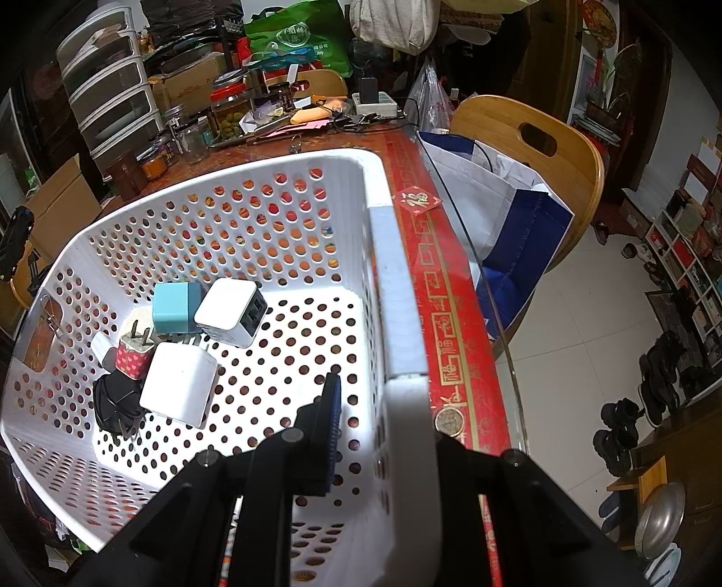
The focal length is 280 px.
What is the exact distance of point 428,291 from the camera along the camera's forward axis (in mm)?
243

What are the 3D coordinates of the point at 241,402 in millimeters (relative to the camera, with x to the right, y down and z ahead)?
(-84, 66, 182)

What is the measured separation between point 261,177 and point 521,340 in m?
1.157

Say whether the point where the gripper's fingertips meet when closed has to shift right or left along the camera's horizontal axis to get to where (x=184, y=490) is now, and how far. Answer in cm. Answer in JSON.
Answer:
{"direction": "left", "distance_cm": 4.9}

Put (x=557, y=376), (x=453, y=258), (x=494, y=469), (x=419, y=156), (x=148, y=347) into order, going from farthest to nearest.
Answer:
(x=557, y=376) → (x=419, y=156) → (x=453, y=258) → (x=148, y=347) → (x=494, y=469)

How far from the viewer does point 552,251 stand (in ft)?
1.240

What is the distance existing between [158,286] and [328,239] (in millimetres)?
159

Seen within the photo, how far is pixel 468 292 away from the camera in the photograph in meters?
0.241

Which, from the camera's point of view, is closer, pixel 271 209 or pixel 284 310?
pixel 271 209

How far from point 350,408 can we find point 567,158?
51.0cm

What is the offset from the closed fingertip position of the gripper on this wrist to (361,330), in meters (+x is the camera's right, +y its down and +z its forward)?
(0.002, -0.022, 0.081)

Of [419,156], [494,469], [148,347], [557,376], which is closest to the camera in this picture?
[494,469]

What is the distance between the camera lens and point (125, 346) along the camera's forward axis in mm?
166

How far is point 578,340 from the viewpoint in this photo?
985mm

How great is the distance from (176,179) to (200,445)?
58.7cm

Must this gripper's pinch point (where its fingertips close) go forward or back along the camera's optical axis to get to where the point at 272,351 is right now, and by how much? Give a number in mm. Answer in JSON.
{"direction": "forward", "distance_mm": 77}

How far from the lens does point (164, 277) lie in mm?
220

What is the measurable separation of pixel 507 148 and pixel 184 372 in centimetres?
65.2

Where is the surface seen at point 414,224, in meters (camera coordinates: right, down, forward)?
(0.063, -0.097, 0.297)

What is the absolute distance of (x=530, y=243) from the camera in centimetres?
41.1

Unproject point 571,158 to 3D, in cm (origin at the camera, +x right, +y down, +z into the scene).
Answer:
(36.2, -25.8, 30.9)

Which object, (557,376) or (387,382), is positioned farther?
(557,376)

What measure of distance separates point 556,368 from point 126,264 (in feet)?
4.341

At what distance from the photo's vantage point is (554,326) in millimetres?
1034

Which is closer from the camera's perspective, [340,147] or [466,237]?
[466,237]

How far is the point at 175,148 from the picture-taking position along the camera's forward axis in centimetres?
53.2

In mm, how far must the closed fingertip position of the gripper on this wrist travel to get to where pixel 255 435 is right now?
94
